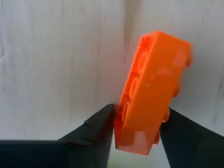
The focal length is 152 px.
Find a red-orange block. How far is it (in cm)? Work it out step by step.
Position in the image: (153, 93)
Edge pixels: (131, 152), (170, 35)
Size in the image = sqrt((170 - 131)^2 + (152 - 35)^2) = 123 px
Actual size: about 6.2 cm
Distance from the camera = focal length * actual size / size in the image = 152 * 6.2 / 123 = 7.7 cm
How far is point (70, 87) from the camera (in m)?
0.101
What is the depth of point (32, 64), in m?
0.095
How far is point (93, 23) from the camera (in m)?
0.092
